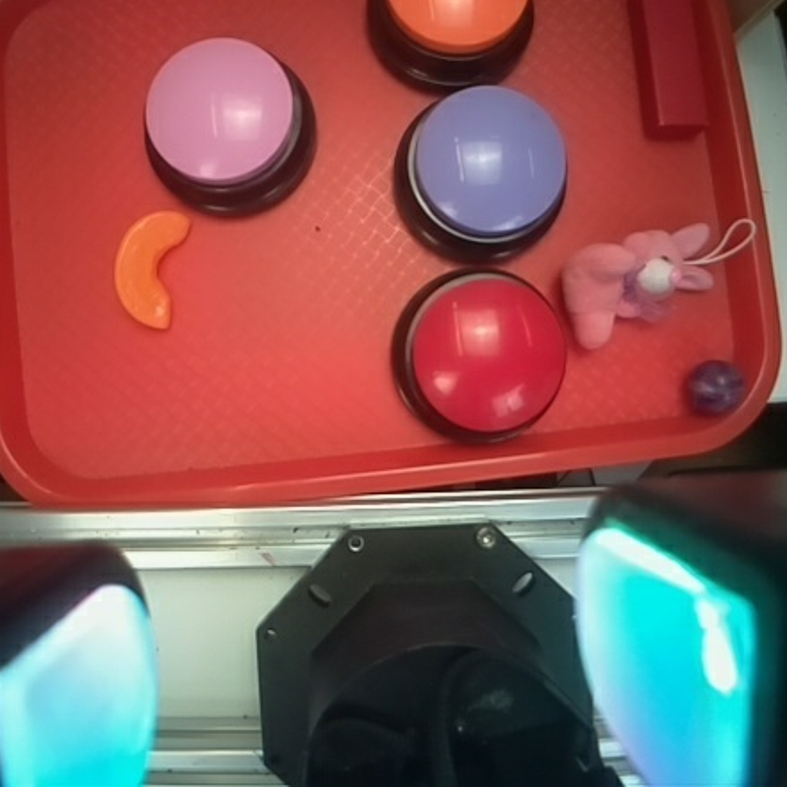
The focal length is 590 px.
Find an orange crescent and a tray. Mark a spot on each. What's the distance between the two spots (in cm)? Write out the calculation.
Orange crescent: at (152, 268), depth ≈ 29.5 cm
Tray: at (9, 430), depth ≈ 28.8 cm
Offset in the image plane ≈ 10.9 cm
Depth offset = 29.5 - 28.8 = 0.7 cm
Straight-line distance = √(offset in the image plane² + depth offset²) = √(10.9² + 0.7²) = 10.9 cm
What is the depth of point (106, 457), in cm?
29.8
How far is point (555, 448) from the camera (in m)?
0.294
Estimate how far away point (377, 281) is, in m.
0.303
